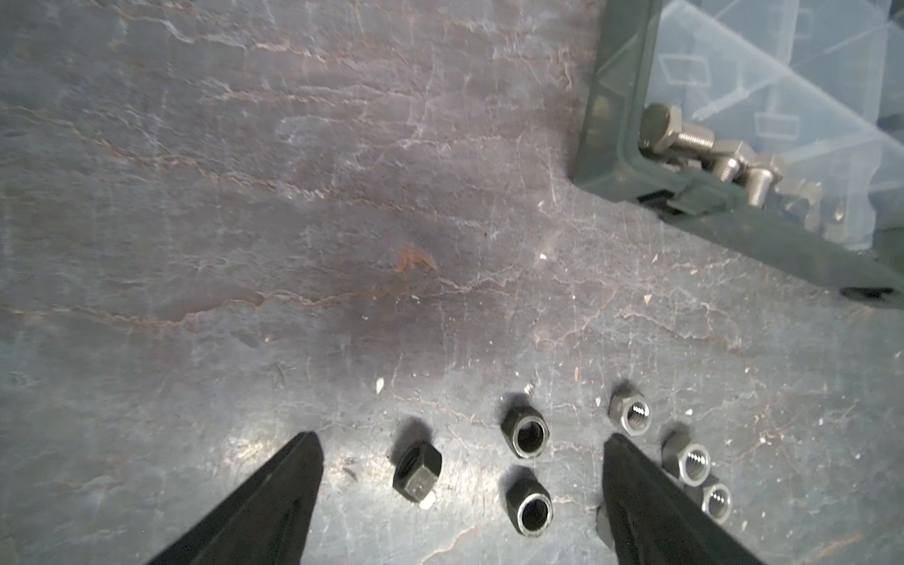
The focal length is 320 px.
Euclidean distance to the gripper's fingertips: which is smaller, that of the black nut at (419, 467) or that of the silver nut at (629, 408)? Name the object.

the black nut

From the camera's view, to reach the silver screw at (666, 134), which way must the black nut at (419, 467) travel horizontally?

right

which way vertically in the image should the gripper go to back away from the silver screw at (666, 134), down or up?

down

Looking at this image, if the gripper moves 270 mm forward, will the fingertips travel beyond the silver screw at (666, 134)?

yes

